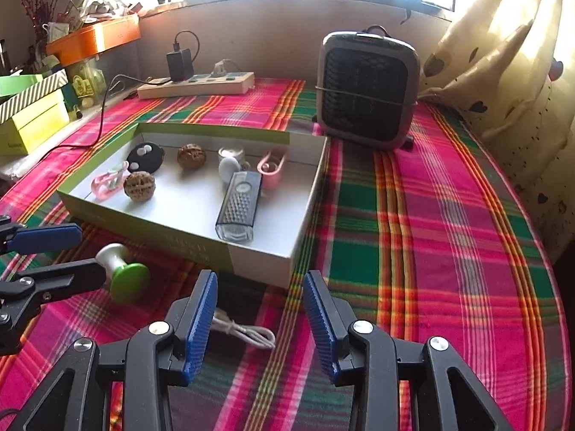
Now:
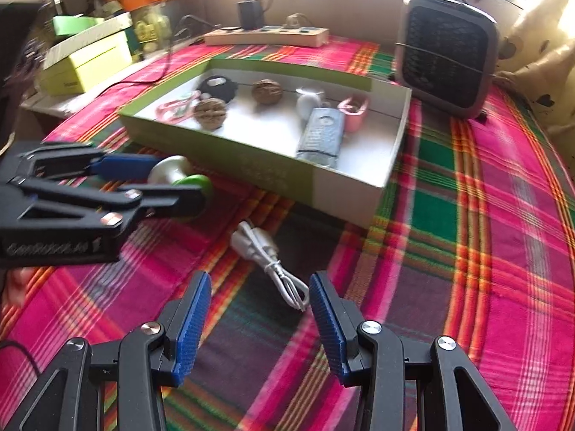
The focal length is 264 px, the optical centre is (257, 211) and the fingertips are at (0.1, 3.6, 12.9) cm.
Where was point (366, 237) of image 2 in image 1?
[287, 296]
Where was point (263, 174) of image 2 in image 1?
[187, 249]
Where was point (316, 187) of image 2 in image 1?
[233, 260]
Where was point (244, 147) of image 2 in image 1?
[166, 228]
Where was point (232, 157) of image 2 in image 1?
[159, 236]
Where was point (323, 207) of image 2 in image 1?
[244, 274]
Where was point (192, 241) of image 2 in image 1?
[134, 316]
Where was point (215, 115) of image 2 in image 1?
[144, 188]
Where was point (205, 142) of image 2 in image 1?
[135, 222]
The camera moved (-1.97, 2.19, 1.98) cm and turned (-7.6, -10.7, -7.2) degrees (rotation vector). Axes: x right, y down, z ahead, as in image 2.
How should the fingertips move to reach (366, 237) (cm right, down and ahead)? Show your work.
Match in image 1: (287, 296)
Lens distortion: too large to triangulate
Depth by eye: about 14.4 cm
Right of the camera: about 6.3 cm
Down from the camera: about 1.5 cm
From the fingertips = (right, down, depth) - fingertips = (6.3, 1.5, 14.4) - (0.1, 3.6, 12.9) = (6.2, -2.1, 1.5) cm
Would closing now pinch that exact spot? no
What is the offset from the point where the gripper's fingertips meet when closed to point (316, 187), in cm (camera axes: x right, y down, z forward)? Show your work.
Match in image 1: (233, 260)
Lens distortion: small
Corrected for the turn = (233, 260) rotated by (7.6, 10.7, 7.2) degrees = (279, 224)
Disparity in x = 279 - 316 = -37 px
Pixels from centre = 279 - 257 = 22 px
Depth = (focal length * move right - pixels from centre * move ahead) / disparity = (264 * (-1.97) - 22 * 1.98) / (-37) = (-520.08 - 43.56) / (-37) = -563.64 / (-37) = 15.2 cm
Right of the camera = (x - centre x) * depth / focal length = (316 - 257) * 15.2 / 264 = 3.4 cm
Down from the camera = (y - centre y) * depth / focal length = (187 - 211) * 15.2 / 264 = -1.4 cm
From the fingertips = (right, down, depth) - fingertips = (3.4, -1.4, 15.2) - (0.1, 3.6, 12.9) = (3.3, -5.0, 2.3) cm
Would closing now pinch that exact spot? no
